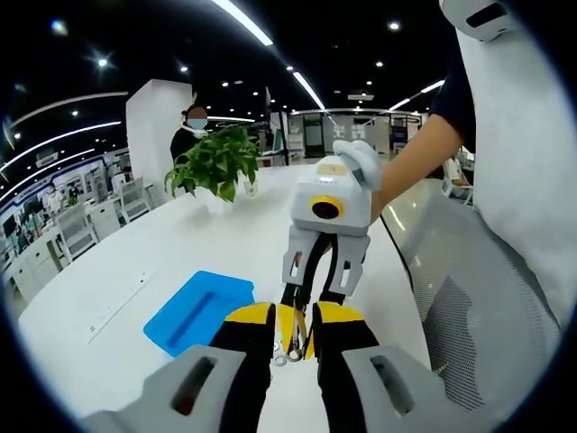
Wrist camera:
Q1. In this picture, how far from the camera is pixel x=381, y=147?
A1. Its depth is about 5041 millimeters.

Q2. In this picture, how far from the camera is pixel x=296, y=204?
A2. Its depth is about 166 millimeters.

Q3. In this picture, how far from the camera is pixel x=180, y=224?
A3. Its depth is about 678 millimeters.

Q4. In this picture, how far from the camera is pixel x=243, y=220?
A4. Its depth is about 656 millimeters.

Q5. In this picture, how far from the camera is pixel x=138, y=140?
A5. Its depth is about 2326 millimeters.

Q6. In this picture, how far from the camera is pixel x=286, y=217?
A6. Its depth is about 642 millimeters.

